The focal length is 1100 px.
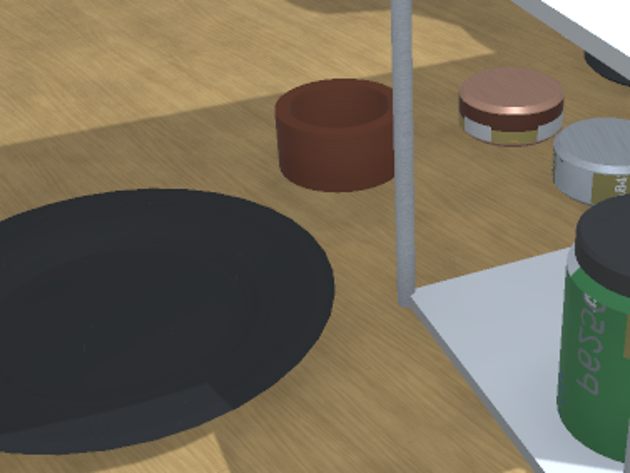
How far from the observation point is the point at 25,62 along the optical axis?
1052 mm

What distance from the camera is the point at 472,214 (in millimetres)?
779

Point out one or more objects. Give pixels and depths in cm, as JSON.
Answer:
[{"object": "jar", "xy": [615, 318], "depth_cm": 50.3}, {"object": "can", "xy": [510, 106], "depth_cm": 84.5}]

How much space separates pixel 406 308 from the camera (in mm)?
689

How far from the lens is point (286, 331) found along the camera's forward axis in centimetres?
65.5

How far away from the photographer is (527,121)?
845 millimetres

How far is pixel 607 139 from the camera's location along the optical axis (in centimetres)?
79.0
